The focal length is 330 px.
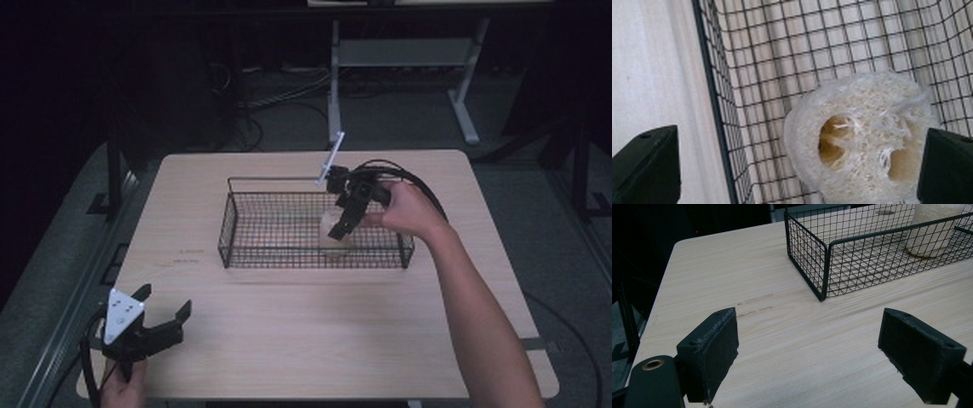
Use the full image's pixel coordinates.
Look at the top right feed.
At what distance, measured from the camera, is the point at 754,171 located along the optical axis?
0.22m

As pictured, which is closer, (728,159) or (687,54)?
(728,159)

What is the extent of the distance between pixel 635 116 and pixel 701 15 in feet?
0.36

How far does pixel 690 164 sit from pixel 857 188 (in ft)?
0.40

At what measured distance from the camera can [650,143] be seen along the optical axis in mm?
80

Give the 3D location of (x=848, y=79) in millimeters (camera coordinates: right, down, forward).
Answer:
(24, -9, 143)

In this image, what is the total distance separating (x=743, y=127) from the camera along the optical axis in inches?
8.73

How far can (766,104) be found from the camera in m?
0.22

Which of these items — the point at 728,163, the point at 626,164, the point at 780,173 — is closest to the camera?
the point at 626,164

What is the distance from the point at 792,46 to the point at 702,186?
11.3 cm

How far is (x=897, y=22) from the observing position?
0.767 feet

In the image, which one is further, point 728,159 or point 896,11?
point 896,11

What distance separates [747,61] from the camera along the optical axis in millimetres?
227

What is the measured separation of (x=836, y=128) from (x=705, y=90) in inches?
4.36

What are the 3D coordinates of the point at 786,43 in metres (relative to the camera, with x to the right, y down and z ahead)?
(-0.005, -0.040, 0.229)

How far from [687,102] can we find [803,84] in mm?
80

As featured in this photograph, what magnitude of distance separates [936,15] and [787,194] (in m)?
0.16

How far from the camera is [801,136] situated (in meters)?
0.14

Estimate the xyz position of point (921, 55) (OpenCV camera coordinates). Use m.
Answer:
(0.087, -0.031, 0.232)

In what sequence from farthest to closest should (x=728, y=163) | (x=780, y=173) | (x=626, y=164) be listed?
(x=780, y=173), (x=728, y=163), (x=626, y=164)

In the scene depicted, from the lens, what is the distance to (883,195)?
0.14m

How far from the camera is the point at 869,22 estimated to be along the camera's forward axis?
23.3 centimetres

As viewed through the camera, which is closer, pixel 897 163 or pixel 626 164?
pixel 626 164
